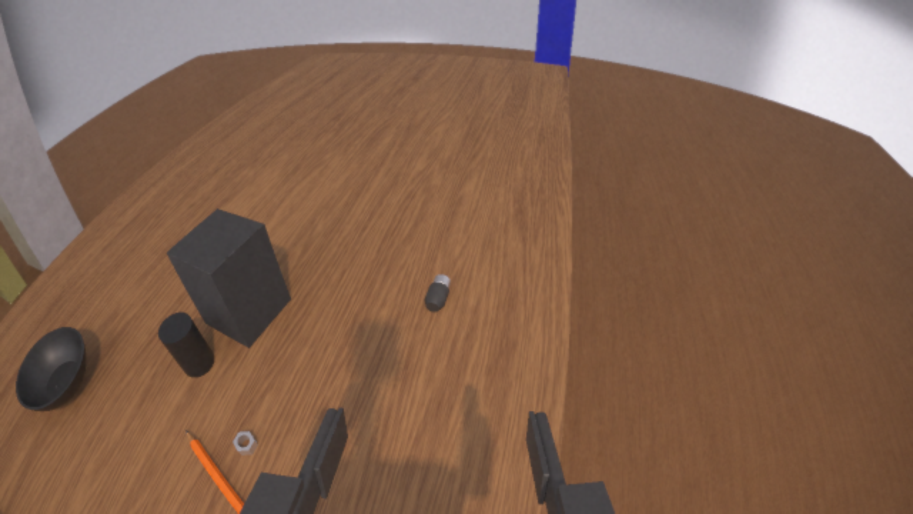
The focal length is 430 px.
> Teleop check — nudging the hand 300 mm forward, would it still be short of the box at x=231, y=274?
No.
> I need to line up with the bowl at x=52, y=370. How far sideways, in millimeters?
420 mm to the left.
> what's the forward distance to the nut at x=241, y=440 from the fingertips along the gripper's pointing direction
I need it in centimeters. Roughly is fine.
8 cm.
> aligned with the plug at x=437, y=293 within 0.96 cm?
No.
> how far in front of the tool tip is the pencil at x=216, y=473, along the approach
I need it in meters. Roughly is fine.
0.05 m.
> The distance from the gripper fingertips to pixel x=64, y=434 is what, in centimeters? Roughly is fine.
38 cm.
